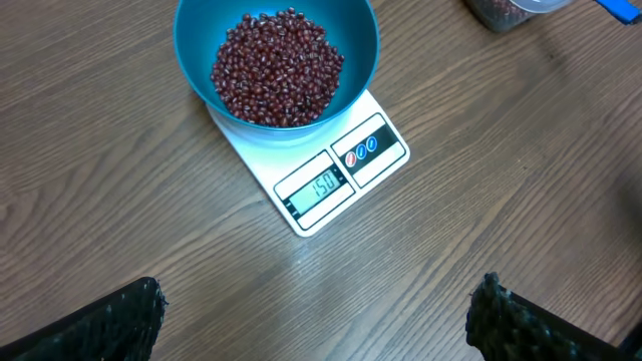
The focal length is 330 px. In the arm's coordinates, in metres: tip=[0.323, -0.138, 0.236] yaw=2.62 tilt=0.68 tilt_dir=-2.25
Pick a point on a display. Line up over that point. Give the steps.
Display: at (317, 190)
Spot straight below the gripper: (290, 265)
Error right in the picture ≈ 0.025 m
Error up in the picture ≈ 0.075 m
Picture right, in the arm's axes = (cos(yaw), sin(yaw)) = (cos(2.62), sin(2.62)) = (-0.867, 0.498)
Picture up, in the arm's axes = (-sin(yaw), cos(yaw)) = (-0.498, -0.867)
Move = error right * picture right + error up * picture up = 0.025 * (-0.867, 0.498) + 0.075 * (-0.498, -0.867) = (-0.059, -0.053) m
Goal = tip + move = (0.323, -0.138) + (-0.059, -0.053) = (0.264, -0.191) m
Distance to move = sqrt((-0.059)^2 + (-0.053)^2) = 0.079 m
Already lined up (within 0.02 m)? 0.079 >= 0.02, so no
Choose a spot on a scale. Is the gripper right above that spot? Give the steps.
Scale: at (317, 169)
Spot straight below the gripper: (290, 265)
Error right in the picture ≈ 0.024 m
Error up in the picture ≈ 0.095 m
Picture right, in the arm's axes = (cos(yaw), sin(yaw)) = (cos(2.62), sin(2.62)) = (-0.867, 0.498)
Picture up, in the arm's axes = (-sin(yaw), cos(yaw)) = (-0.498, -0.867)
Move = error right * picture right + error up * picture up = 0.024 * (-0.867, 0.498) + 0.095 * (-0.498, -0.867) = (-0.068, -0.070) m
Goal = tip + move = (0.323, -0.138) + (-0.068, -0.070) = (0.255, -0.208) m
Distance to move = sqrt((-0.068)^2 + (-0.070)^2) = 0.098 m
Lined up (within 0.02 m)? 0.098 >= 0.02, so no
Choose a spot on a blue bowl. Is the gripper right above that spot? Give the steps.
Blue bowl: at (206, 16)
Spot straight below the gripper: (290, 265)
Error right in the picture ≈ -0.084 m
Error up in the picture ≈ 0.216 m
Picture right, in the arm's axes = (cos(yaw), sin(yaw)) = (cos(2.62), sin(2.62)) = (-0.867, 0.498)
Picture up, in the arm's axes = (-sin(yaw), cos(yaw)) = (-0.498, -0.867)
Move = error right * picture right + error up * picture up = -0.084 * (-0.867, 0.498) + 0.216 * (-0.498, -0.867) = (-0.035, -0.229) m
Goal = tip + move = (0.323, -0.138) + (-0.035, -0.229) = (0.288, -0.367) m
Distance to move = sqrt((-0.035)^2 + (-0.229)^2) = 0.232 m
Lined up (within 0.02 m)? 0.232 >= 0.02, so no
